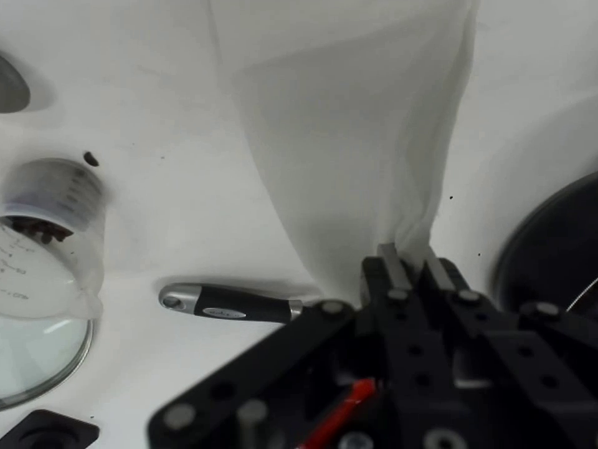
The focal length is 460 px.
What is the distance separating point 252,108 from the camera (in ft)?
1.076

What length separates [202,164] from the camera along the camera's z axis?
35.9 cm

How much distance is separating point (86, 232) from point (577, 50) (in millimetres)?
398

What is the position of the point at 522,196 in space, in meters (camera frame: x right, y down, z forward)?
(0.224, -0.029, 0.449)

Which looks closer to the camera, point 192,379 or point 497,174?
point 497,174

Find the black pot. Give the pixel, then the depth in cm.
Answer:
[569, 244], 43.3 cm

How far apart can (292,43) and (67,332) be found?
12.64 inches

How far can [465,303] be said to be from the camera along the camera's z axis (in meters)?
0.125

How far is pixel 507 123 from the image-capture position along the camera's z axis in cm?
39.6

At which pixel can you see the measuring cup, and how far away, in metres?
[89,246], 0.290 metres

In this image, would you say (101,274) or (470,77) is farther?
(470,77)

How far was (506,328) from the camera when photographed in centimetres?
11.1

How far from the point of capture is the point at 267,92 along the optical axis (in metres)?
0.323

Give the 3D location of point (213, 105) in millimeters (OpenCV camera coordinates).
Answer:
(-61, -86, 334)

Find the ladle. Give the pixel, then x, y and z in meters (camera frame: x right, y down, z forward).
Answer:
(251,306), at (-0.044, 0.076, 0.428)

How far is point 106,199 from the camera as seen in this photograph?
361 millimetres

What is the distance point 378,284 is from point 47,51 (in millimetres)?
267

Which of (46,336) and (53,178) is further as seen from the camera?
(46,336)

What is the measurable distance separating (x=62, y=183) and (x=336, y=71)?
0.198m

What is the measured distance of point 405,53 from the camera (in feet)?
1.039
